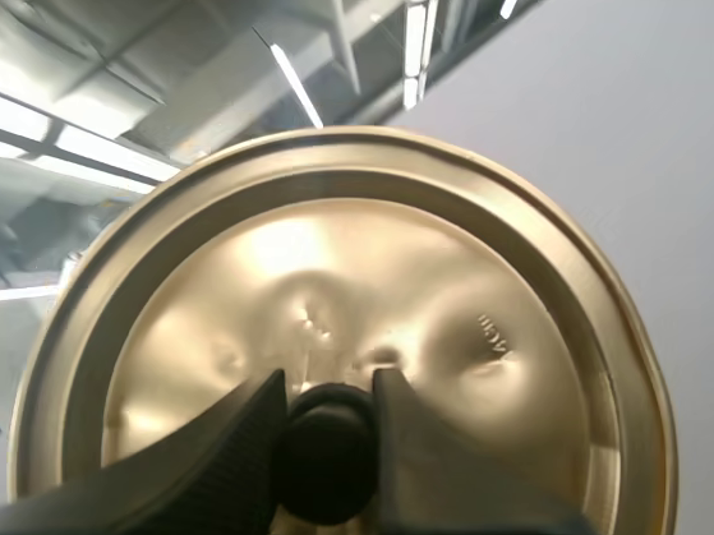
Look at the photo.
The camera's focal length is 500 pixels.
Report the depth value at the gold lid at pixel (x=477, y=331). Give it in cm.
13.7
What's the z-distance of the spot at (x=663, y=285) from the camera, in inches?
11.6
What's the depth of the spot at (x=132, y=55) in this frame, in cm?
112.7
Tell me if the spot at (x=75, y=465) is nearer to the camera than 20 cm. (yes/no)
yes
